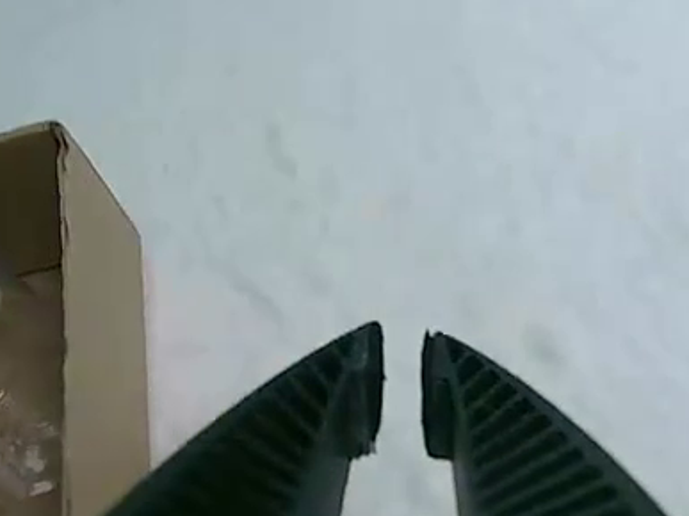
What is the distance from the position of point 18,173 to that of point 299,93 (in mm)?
100

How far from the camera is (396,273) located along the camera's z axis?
0.237m

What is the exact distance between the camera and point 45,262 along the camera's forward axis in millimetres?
255

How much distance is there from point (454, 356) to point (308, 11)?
217mm

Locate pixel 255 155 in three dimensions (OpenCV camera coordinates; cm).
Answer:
(-3.0, -3.4, 27.4)

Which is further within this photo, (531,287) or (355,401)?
(531,287)

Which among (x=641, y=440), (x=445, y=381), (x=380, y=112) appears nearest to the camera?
(x=445, y=381)

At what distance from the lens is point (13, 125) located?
30.4 centimetres

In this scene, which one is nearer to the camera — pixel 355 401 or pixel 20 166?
pixel 355 401

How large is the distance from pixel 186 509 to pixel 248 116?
0.675 feet

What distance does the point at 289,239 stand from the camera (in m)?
0.252

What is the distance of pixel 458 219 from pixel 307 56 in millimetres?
97

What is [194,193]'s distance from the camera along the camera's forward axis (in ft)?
0.886

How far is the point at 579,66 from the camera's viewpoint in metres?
0.270

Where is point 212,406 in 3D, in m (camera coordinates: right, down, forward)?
(-0.035, 0.040, 0.223)

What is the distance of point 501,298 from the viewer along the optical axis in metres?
0.225

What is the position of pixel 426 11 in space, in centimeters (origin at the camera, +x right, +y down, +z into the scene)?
(3.1, -9.3, 30.1)

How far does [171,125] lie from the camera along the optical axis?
11.42 inches

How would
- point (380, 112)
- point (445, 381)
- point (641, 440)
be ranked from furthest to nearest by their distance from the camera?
point (380, 112) → point (641, 440) → point (445, 381)

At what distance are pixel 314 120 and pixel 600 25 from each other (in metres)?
0.108

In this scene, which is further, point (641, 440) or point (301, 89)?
point (301, 89)

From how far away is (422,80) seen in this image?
0.919ft

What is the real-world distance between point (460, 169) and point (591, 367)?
0.261 feet
